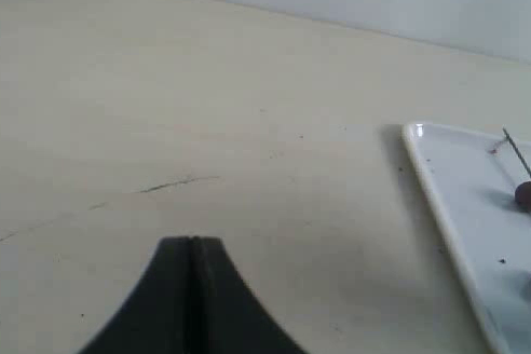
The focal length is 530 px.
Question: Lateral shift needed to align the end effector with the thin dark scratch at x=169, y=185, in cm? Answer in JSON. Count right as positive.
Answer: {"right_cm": -1.6}

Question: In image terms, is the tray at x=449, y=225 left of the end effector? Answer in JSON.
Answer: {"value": false}

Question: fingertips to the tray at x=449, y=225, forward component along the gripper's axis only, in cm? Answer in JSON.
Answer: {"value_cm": 26.9}

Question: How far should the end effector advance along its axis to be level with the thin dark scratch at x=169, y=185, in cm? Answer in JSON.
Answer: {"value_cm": 26.7}

